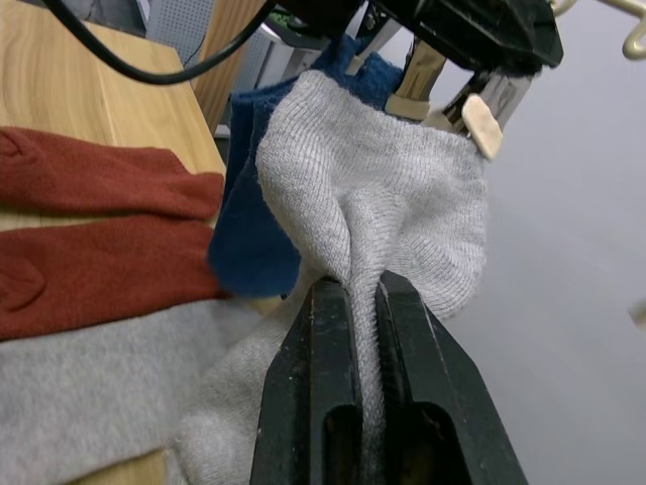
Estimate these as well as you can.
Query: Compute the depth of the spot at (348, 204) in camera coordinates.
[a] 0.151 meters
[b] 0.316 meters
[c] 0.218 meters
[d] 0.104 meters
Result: d
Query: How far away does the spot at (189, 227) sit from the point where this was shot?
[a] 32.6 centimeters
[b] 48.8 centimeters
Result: a
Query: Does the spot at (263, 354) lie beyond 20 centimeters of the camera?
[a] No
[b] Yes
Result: a
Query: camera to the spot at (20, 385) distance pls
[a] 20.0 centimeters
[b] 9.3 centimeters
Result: a
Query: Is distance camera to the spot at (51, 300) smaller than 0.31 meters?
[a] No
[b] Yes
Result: b
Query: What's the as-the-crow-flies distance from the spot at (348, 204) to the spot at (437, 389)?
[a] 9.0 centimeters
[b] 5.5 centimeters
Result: b
